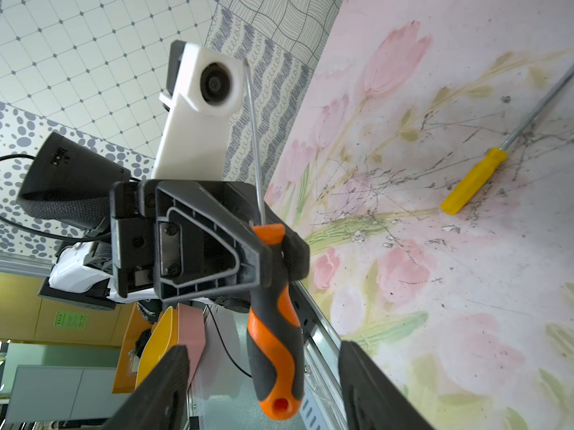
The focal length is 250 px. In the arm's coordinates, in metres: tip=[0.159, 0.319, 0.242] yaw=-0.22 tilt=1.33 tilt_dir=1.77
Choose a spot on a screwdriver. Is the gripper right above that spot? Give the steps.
Screwdriver: pixel (274, 335)
Spot straight below the gripper: (516, 384)
Gap right in the image ~ -0.006 m
Gap up in the image ~ 0.009 m
Image right, in the arm's axes = (cos(yaw), sin(yaw)) = (cos(-0.22), sin(-0.22)) = (0.976, -0.218)
Image up, in the arm's axes = (-sin(yaw), cos(yaw)) = (0.218, 0.976)
Move = gap right * image right + gap up * image up = -0.006 * (0.976, -0.218) + 0.009 * (0.218, 0.976) = (-0.004, 0.010) m
Target = tip + move = (0.159, 0.319) + (-0.004, 0.010) = (0.155, 0.329) m
Length of the move = sqrt((-0.004)**2 + 0.010**2) = 0.011 m
Lined up (within 0.02 m)? 0.011 < 0.02, so yes
